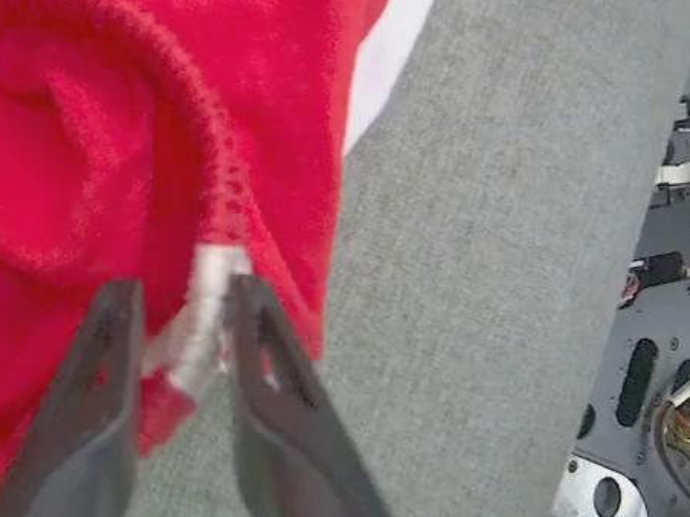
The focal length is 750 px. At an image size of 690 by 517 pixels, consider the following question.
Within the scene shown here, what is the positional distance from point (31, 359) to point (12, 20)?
0.166 feet

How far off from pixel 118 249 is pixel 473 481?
0.113 metres

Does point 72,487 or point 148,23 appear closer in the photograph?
point 72,487

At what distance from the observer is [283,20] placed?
0.128m

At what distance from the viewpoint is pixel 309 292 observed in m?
0.136

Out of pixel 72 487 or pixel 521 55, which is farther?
pixel 521 55

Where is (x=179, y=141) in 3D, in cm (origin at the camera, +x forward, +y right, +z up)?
(11.2, -2.5, 1.8)

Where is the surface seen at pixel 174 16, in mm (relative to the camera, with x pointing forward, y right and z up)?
(119, -28, 40)

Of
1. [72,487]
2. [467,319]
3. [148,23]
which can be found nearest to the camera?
[72,487]

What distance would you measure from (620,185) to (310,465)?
163 mm

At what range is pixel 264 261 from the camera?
0.124 metres

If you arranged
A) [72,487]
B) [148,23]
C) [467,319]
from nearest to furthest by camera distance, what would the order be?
1. [72,487]
2. [148,23]
3. [467,319]

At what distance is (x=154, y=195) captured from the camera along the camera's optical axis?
0.112 metres

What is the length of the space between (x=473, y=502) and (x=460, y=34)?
0.108 m

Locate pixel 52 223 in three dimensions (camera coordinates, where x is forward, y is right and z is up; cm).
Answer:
(10.5, -4.3, 0.5)

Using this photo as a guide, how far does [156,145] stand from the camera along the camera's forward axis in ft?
0.368

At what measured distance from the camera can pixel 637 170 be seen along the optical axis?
0.717ft

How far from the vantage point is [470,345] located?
18.1 cm

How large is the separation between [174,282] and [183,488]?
0.145 feet

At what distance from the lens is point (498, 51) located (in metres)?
0.179

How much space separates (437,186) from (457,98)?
0.020 m

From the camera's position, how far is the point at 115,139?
0.108 meters
